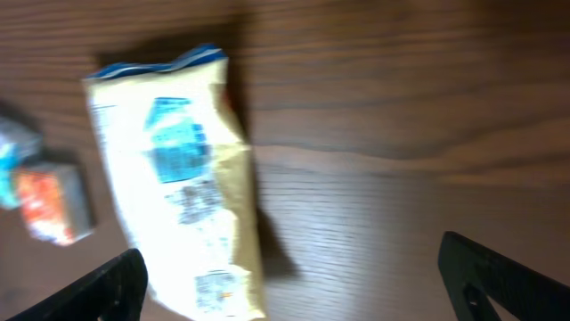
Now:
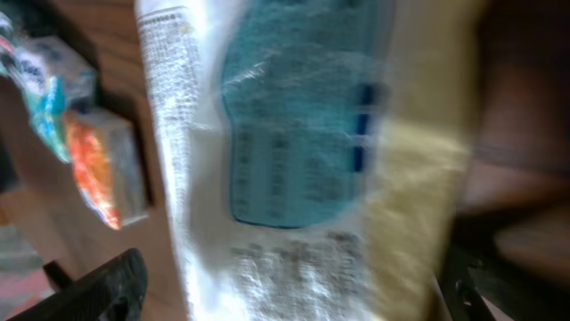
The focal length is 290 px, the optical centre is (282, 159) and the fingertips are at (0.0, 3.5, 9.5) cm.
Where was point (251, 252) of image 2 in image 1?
[171, 196]
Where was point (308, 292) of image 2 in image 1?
[198, 207]
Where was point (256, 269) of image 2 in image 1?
[175, 203]
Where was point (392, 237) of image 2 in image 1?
[226, 178]
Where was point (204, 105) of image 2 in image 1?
[140, 142]
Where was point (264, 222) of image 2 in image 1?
[174, 179]
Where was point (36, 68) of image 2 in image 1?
out of view
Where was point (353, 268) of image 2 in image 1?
[214, 193]
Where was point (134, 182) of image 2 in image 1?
[82, 207]
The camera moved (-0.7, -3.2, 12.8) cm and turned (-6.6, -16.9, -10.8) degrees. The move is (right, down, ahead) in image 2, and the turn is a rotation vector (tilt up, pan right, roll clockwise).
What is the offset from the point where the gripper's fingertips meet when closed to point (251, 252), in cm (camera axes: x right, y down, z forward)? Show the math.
In image 1: (171, 196)
Lens distortion: small
Without the rotation = (171, 196) rotated by (6.6, 16.9, 10.8) degrees = (260, 149)
Disparity in y = 149 - 252 = -103 px
Pixels from centre = 149 - 159 = -10 px
Depth = (focal length * move down - pixels from centre * move ahead) / disparity = (290 * (-3.2) - (-10) * 12.8) / (-103) = (-928 - (-128)) / (-103) = -800 / (-103) = 7.8 cm
Right of the camera = (x - centre x) * depth / focal length = (251 - 282) * 7.8 / 290 = -0.8 cm
Down from the camera = (y - centre y) * depth / focal length = (252 - 159) * 7.8 / 290 = 2.5 cm
Offset = (right, down, depth) - fingertips = (-0.8, 2.5, 7.8) - (0.0, 3.5, 9.5) = (-0.8, -1.0, -1.7) cm
Between the fingers? maybe
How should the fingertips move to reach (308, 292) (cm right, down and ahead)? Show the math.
In image 1: (198, 207)
Lens distortion: small
Without the rotation = (198, 207) rotated by (6.6, 16.9, 10.8) degrees = (282, 164)
Disparity in y = 164 - 292 = -128 px
Pixels from centre = 164 - 159 = 5 px
Depth = (focal length * move down - pixels from centre * move ahead) / disparity = (290 * (-3.2) - 5 * 12.8) / (-128) = (-928 - 64) / (-128) = -992 / (-128) = 7.8 cm
Right of the camera = (x - centre x) * depth / focal length = (308 - 282) * 7.8 / 290 = 0.7 cm
Down from the camera = (y - centre y) * depth / focal length = (292 - 159) * 7.8 / 290 = 3.6 cm
Offset = (right, down, depth) - fingertips = (0.7, 3.6, 7.8) - (0.0, 3.5, 9.5) = (0.7, 0.1, -1.7) cm
Between the fingers? yes
